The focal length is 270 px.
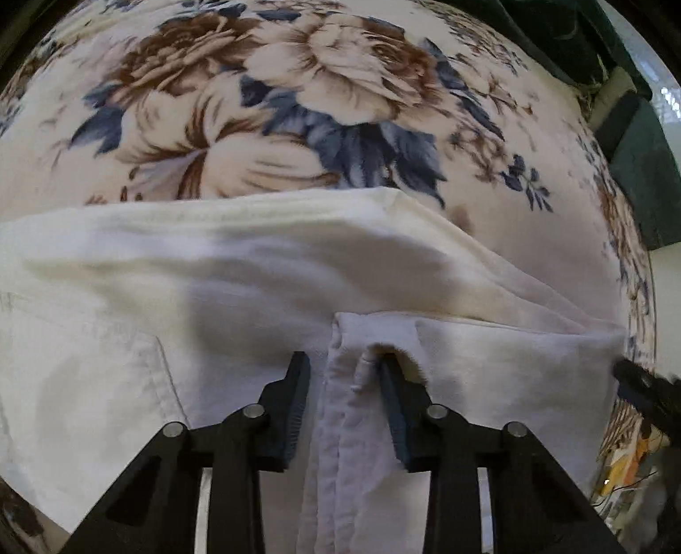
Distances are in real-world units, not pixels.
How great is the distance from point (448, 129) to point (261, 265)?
169 millimetres

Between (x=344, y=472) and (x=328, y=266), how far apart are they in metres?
0.09

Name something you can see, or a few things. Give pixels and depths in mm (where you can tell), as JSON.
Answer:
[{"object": "fuzzy floral blanket", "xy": [296, 98]}, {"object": "white pants", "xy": [207, 276], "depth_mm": 111}]

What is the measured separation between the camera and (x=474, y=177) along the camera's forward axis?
17.0cm

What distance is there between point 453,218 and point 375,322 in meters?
0.09

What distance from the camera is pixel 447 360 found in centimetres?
12.1

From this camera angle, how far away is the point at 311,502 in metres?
0.09

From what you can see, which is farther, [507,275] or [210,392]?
[507,275]

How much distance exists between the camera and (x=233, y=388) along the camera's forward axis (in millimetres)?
105

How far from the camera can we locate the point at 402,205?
14.1 cm

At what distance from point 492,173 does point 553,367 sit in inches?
5.77

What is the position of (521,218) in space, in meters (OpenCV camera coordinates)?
(0.141, -0.047, 0.175)

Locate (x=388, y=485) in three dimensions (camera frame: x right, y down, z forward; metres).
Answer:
(0.022, 0.097, 0.098)

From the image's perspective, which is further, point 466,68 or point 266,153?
point 466,68

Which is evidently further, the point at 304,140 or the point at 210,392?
the point at 304,140

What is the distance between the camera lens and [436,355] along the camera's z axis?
0.12 metres

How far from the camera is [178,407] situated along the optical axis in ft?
0.31

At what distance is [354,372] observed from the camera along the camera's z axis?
108 millimetres
